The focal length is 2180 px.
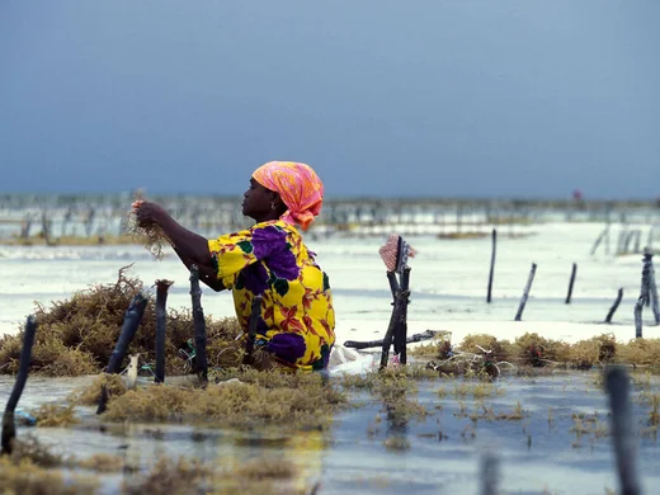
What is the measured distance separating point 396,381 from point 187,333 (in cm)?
198

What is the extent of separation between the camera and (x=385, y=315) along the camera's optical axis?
28988mm

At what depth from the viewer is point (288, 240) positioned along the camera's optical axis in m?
15.1

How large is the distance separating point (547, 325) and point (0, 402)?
12.1 m

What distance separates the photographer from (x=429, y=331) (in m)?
17.6

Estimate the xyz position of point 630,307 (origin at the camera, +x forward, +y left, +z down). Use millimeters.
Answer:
(33553, -4620, 928)

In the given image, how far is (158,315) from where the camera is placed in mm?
14151

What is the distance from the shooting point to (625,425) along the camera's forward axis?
6.96 m

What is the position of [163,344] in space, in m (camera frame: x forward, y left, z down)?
(14.03, 1.07, 0.63)

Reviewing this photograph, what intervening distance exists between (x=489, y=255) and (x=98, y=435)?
52.5m

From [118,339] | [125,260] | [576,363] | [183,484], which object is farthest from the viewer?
[125,260]

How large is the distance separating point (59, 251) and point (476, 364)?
41.2 meters

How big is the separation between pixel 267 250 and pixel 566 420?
8.92 ft

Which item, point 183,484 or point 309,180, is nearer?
point 183,484

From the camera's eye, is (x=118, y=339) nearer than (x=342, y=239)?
Yes

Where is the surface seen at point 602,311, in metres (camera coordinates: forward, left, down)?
(32.30, -4.03, 0.95)

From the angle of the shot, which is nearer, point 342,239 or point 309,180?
point 309,180

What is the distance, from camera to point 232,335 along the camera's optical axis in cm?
1689

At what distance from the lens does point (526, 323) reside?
82.8 feet

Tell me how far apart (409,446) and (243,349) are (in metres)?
4.31

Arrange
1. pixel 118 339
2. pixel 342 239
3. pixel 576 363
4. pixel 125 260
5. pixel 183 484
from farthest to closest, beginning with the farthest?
pixel 342 239
pixel 125 260
pixel 576 363
pixel 118 339
pixel 183 484

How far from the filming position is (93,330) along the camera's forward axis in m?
16.3

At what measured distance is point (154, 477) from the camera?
932 cm
